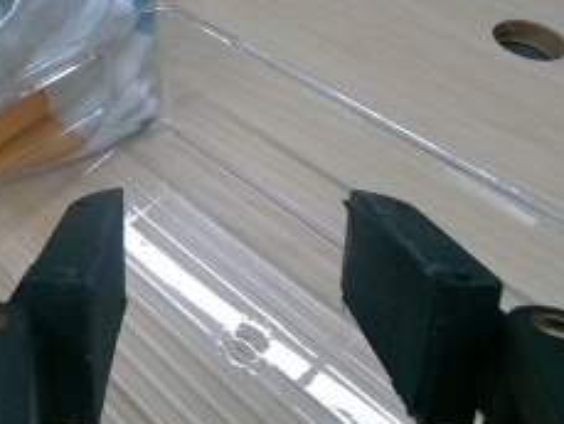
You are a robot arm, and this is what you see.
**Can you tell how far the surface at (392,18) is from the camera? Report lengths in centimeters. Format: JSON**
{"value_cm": 40.3}

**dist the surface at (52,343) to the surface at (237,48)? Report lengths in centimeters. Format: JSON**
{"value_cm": 31.9}

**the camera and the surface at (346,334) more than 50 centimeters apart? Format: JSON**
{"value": false}

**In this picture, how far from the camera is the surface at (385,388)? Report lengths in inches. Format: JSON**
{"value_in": 8.9}

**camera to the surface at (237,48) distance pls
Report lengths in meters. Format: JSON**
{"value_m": 0.361}

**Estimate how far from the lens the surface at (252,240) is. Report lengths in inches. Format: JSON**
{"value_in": 10.4}

